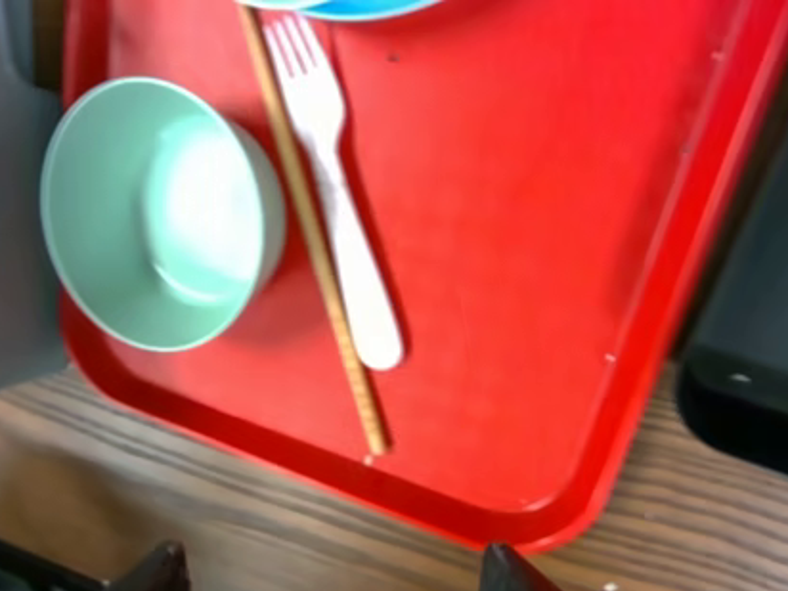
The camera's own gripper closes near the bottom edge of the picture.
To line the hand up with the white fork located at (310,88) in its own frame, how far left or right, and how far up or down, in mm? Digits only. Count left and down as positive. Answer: [11, -60]
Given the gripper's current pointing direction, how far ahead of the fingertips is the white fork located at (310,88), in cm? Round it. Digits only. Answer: 22
